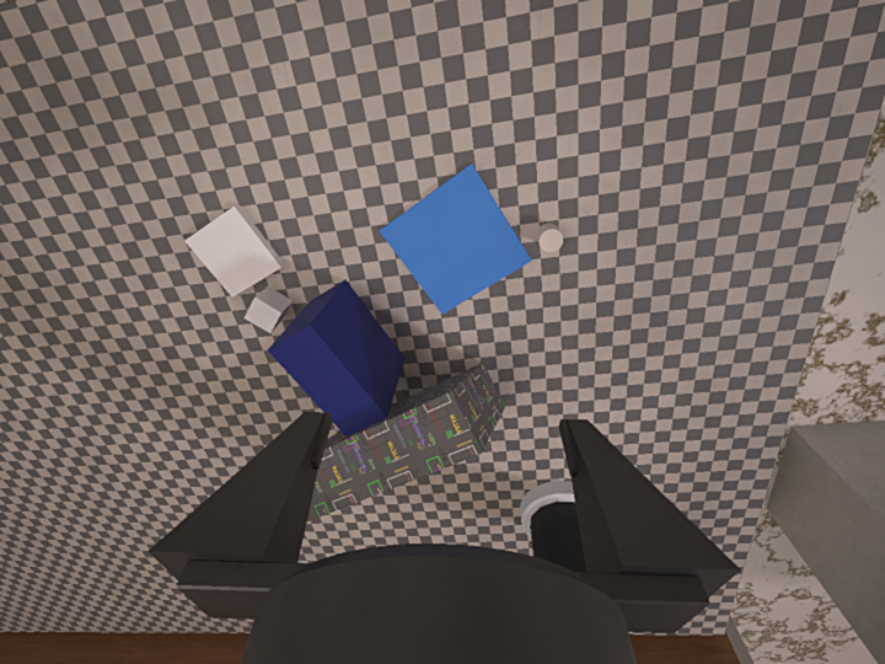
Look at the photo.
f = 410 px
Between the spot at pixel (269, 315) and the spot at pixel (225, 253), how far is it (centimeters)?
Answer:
6
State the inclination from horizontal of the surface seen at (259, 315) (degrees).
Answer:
0
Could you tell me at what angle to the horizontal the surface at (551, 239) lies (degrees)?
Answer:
0
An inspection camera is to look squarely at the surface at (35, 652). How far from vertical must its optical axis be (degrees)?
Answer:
90
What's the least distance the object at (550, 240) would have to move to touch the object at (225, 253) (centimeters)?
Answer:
22
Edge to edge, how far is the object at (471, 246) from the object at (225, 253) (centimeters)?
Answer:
9
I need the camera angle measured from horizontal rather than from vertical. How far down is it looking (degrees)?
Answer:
61
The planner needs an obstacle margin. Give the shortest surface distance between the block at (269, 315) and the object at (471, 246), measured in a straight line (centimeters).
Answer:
11
